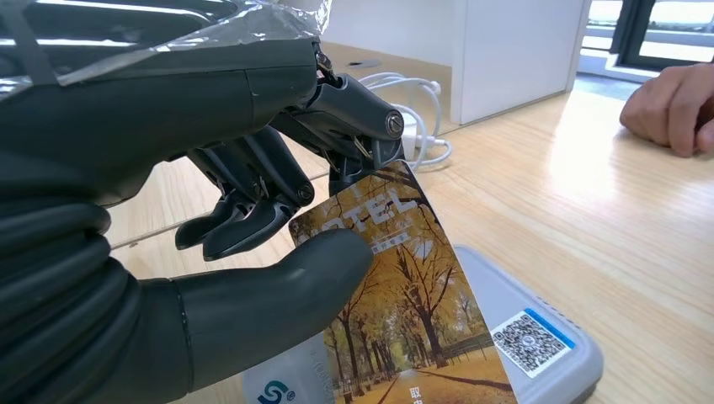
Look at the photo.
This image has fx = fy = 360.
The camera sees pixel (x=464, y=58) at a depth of 14 in.
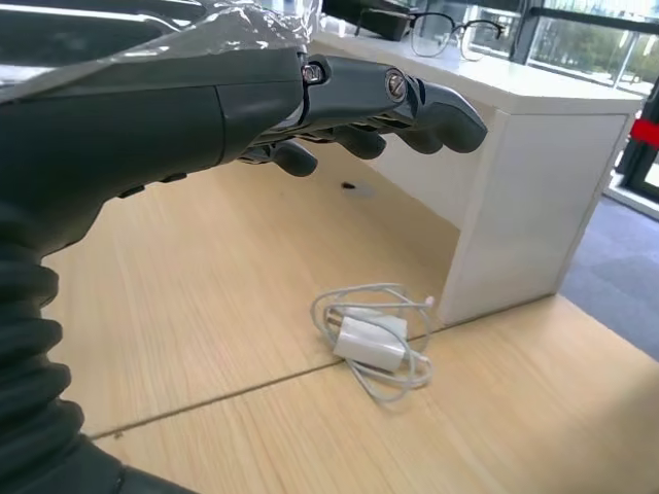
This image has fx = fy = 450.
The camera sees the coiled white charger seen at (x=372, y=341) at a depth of 15 in.
